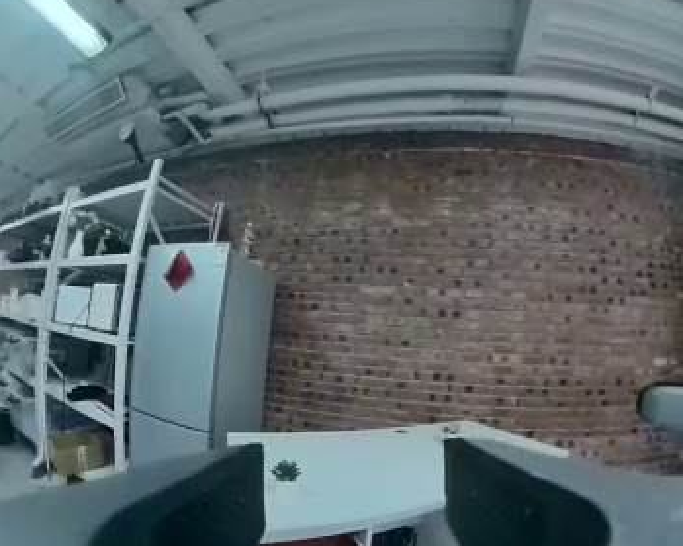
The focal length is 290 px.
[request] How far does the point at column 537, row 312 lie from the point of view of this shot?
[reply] 137.8cm, roughly.
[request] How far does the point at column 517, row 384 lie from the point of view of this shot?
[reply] 132.4cm, roughly.
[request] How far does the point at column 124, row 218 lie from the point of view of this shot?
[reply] 180.1cm, roughly.
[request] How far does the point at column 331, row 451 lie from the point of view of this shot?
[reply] 90.6cm, roughly.
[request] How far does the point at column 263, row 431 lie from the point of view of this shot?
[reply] 157.2cm, roughly.
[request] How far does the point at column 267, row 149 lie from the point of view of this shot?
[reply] 200.9cm, roughly.
